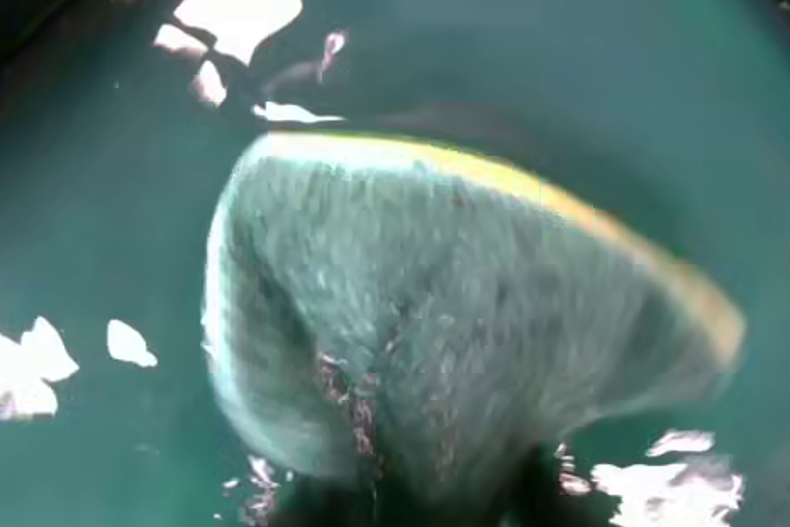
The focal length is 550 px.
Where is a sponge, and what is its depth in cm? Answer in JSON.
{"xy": [431, 312], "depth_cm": 8.3}
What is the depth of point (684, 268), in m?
0.10
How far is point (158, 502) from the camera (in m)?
0.09
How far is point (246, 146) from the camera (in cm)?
8.6
